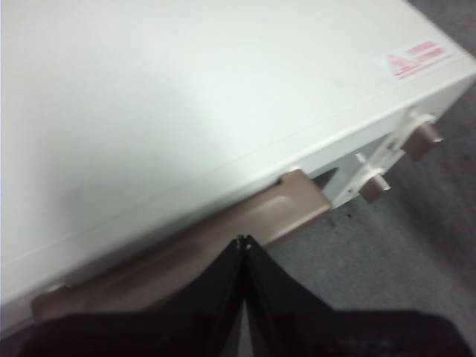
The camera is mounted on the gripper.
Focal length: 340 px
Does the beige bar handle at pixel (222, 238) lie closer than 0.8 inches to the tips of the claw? no
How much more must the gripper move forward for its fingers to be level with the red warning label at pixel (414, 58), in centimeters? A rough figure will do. 11
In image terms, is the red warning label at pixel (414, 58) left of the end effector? no
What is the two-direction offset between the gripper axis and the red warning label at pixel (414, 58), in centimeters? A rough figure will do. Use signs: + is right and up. [10, 7]
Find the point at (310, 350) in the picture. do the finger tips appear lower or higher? higher
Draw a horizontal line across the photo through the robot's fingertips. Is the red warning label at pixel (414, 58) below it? no
